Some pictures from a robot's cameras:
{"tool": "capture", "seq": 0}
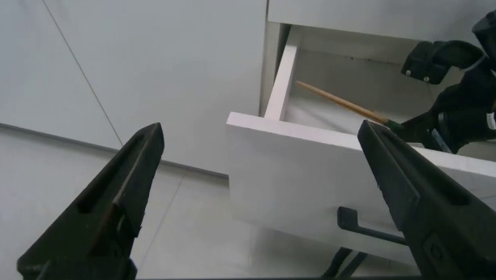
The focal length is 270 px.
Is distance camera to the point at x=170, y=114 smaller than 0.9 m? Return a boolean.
True
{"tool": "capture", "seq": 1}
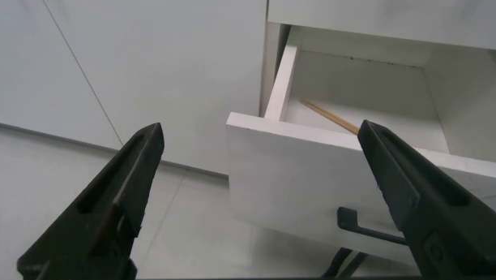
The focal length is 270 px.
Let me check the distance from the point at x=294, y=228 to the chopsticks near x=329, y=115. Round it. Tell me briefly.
Approximately 0.23 m.
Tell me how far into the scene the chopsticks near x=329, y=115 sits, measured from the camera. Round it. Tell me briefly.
About 0.49 m from the camera.
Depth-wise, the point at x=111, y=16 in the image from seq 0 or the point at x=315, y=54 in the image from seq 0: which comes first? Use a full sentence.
The nearer one is the point at x=111, y=16 in the image from seq 0.
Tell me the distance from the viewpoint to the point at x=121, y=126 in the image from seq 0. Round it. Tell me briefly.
0.65 m or so.
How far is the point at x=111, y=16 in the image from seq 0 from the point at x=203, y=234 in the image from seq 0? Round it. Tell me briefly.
About 0.51 m.
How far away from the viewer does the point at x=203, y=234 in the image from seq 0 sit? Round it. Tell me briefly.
That's 0.66 m.
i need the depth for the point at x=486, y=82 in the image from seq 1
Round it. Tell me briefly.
It's 0.40 m away.
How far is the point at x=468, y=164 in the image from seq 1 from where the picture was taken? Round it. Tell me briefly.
Close to 0.22 m.
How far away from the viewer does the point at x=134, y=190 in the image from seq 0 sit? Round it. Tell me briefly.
I'd say 0.09 m.
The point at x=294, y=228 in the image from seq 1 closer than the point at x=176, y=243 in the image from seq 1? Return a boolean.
True
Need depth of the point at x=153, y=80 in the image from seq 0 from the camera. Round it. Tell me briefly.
I'd say 0.51 m.
